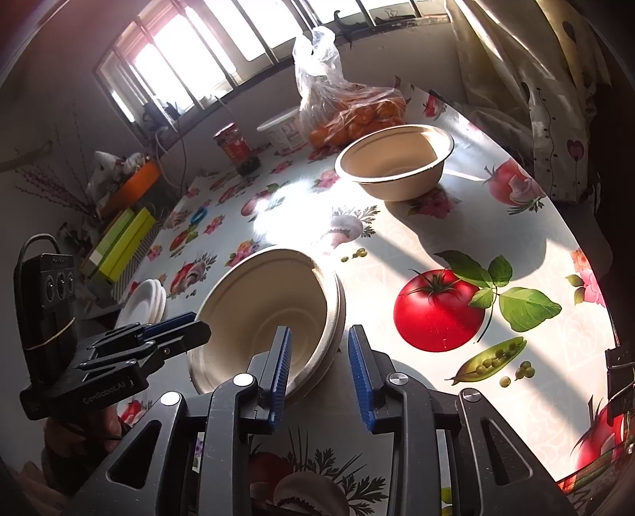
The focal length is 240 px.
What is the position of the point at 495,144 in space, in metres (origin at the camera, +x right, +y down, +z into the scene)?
(0.215, -0.150, 0.206)

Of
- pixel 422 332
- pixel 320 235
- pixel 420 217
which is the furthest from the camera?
pixel 320 235

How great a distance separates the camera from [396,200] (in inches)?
9.10

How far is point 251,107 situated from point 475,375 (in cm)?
76.9

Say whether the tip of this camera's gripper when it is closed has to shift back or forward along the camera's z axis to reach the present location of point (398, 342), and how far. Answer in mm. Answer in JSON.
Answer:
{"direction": "forward", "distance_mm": 31}

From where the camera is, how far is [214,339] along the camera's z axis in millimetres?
186

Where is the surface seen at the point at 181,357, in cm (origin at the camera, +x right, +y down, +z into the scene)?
(-16.7, 10.8, 25.5)

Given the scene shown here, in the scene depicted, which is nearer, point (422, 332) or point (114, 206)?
point (422, 332)

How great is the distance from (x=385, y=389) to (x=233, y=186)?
0.596 metres

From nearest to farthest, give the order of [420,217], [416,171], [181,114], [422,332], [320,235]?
[422,332] → [416,171] → [420,217] → [320,235] → [181,114]

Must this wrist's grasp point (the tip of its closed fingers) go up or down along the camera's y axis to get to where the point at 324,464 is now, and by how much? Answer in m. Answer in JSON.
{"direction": "down", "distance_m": 0.092}

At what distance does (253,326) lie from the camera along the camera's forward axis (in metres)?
0.208

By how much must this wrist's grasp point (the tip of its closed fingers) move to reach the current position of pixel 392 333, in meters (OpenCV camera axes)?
(0.053, 0.009, 0.037)

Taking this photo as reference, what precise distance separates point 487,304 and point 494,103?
0.620 meters

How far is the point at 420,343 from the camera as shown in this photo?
15.1 centimetres

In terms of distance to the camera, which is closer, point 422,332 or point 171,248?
point 422,332

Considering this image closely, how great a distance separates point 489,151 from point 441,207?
117 millimetres

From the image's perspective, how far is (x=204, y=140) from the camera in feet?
2.170

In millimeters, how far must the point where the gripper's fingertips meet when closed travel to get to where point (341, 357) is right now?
55

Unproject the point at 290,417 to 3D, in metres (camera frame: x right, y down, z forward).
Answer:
(-0.020, 0.109, 0.157)

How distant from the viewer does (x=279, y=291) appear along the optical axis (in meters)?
0.208

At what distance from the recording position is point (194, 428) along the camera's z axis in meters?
0.063

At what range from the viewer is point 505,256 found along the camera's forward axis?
154mm

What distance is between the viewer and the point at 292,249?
0.608 feet

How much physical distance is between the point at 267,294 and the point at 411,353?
0.128 m

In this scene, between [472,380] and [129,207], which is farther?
[129,207]

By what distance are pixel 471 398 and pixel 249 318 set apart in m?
0.183
